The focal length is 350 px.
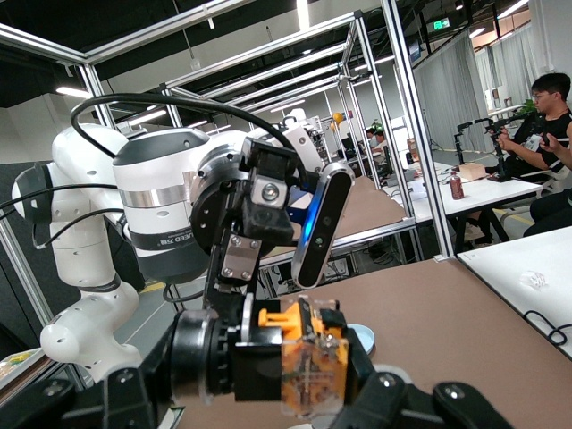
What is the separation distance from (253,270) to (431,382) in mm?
692

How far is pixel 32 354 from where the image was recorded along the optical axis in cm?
158.4

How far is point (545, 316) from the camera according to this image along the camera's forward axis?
0.86 meters

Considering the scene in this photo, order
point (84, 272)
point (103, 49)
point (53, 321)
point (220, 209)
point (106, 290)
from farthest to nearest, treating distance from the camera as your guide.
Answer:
point (103, 49) → point (106, 290) → point (84, 272) → point (53, 321) → point (220, 209)

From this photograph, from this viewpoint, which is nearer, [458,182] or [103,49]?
[103,49]

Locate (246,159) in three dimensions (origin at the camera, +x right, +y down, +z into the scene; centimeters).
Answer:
(-3.1, -4.2, 25.5)

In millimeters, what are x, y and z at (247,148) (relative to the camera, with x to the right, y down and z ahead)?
(-30, -48, 249)

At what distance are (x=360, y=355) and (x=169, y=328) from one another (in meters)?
0.07

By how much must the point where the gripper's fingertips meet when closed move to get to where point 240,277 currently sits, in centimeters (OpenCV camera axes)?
(-2.6, -1.2, 10.8)

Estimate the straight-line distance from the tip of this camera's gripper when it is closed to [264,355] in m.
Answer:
0.05

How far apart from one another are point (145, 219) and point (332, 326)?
26.4 cm

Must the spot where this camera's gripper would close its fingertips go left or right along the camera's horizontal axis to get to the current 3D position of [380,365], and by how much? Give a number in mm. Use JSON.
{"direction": "right", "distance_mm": 237}

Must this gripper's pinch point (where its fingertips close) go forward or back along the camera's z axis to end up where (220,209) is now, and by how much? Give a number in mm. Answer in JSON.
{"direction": "forward", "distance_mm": 110}

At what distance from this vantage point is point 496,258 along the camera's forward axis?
4.051 feet

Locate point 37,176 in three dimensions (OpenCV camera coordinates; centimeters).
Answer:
(-43.0, -6.8, 58.8)

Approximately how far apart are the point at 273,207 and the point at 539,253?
50.84 inches

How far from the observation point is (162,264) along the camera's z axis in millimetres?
347

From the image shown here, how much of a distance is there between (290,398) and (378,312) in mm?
1083

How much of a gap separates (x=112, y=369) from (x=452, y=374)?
755 mm

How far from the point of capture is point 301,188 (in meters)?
0.25

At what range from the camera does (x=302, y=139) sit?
0.28 meters

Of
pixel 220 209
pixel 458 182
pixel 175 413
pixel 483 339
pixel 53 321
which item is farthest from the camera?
pixel 458 182

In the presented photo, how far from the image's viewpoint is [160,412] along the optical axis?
0.12 m

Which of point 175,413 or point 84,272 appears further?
point 175,413

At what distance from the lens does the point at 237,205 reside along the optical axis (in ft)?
0.85

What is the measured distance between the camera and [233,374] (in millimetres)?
121

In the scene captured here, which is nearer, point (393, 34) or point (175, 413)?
point (175, 413)
